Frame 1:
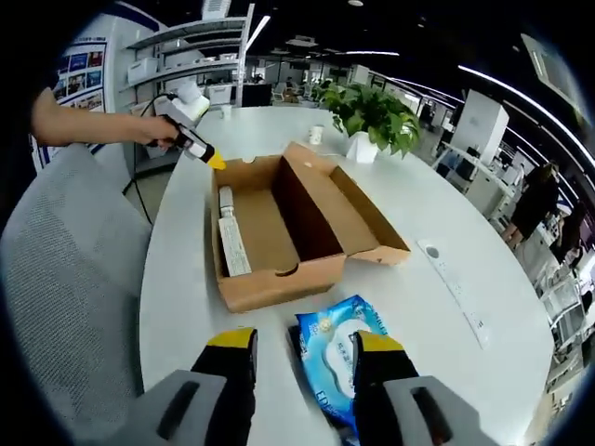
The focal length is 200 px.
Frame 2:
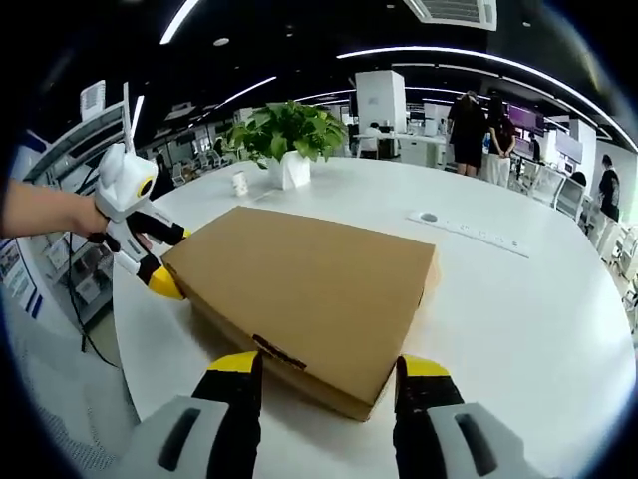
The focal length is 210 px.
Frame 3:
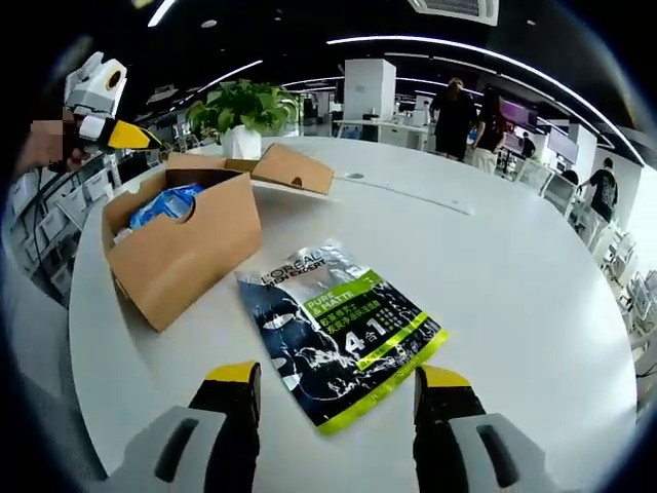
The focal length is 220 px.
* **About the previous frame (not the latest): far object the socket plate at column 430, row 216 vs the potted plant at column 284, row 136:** The potted plant.
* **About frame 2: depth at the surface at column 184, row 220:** 0.579 meters.
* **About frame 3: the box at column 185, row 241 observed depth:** 0.147 meters.
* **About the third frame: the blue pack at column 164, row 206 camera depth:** 0.179 meters.
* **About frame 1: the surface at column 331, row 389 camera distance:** 0.171 meters.
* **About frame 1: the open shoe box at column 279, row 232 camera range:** 0.365 meters.
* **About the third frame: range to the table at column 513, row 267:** 0.217 meters.
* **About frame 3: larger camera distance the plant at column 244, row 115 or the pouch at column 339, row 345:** The plant.
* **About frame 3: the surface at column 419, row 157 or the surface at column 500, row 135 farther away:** The surface at column 500, row 135.
